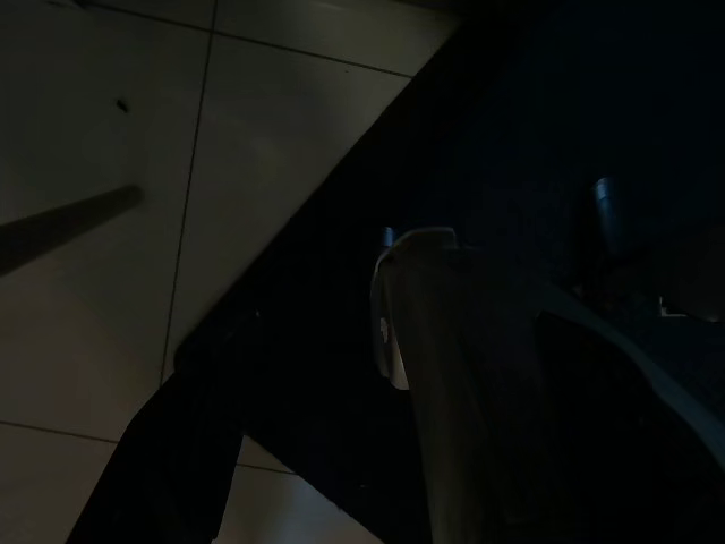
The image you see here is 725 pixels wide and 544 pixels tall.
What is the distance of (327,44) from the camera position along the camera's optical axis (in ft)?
1.937

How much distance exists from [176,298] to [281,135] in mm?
262

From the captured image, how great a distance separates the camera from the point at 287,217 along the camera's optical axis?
617 mm

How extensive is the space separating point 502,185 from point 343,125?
0.230 meters

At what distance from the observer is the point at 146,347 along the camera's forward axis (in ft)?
2.036

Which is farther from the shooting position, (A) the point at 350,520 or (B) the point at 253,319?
(A) the point at 350,520

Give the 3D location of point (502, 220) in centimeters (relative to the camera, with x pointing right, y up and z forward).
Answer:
(18.9, 6.8, 62.8)

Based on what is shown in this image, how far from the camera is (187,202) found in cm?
60.9

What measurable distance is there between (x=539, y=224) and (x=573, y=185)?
0.232ft

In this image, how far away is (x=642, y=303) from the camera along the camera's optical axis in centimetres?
60.4

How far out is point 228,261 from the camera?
610mm

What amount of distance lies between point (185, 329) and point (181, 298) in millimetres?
42

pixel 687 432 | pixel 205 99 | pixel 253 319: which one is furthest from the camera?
pixel 205 99

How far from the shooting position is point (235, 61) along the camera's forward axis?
587 millimetres

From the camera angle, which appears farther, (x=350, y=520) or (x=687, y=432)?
(x=350, y=520)

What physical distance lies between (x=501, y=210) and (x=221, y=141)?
388mm

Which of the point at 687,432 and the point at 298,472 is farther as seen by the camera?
the point at 298,472

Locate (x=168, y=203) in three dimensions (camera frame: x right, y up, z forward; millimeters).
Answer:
(-262, 88, 605)

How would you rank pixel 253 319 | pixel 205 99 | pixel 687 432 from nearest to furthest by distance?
pixel 687 432
pixel 253 319
pixel 205 99

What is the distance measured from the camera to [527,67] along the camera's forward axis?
605 millimetres

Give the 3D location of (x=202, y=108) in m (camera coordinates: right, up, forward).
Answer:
(-0.213, 0.211, 0.593)

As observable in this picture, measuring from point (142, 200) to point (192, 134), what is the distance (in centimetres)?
10.9

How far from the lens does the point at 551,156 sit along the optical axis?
621mm
